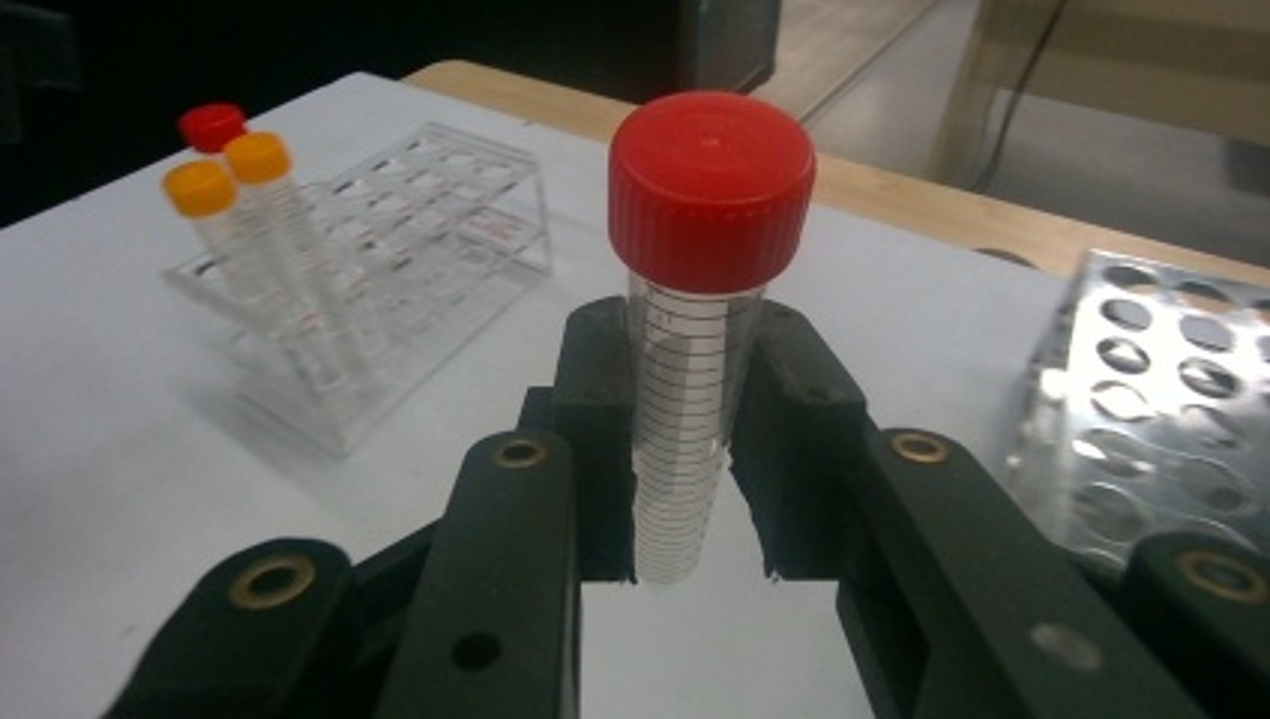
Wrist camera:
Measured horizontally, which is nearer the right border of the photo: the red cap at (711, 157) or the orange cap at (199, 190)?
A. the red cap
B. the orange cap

A

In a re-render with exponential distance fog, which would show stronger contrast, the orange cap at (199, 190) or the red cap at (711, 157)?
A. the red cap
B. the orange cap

A

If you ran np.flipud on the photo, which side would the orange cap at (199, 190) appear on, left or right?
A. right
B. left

B

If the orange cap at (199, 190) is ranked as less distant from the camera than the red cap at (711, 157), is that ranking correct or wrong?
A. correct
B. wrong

B

